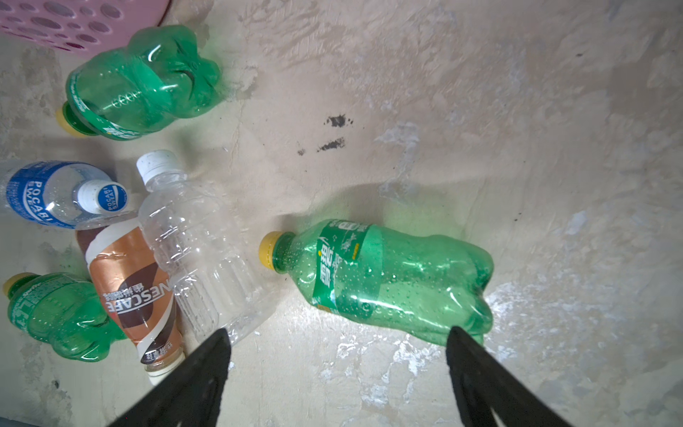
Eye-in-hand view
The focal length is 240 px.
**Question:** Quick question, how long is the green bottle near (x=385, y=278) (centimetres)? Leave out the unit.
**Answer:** 15.1

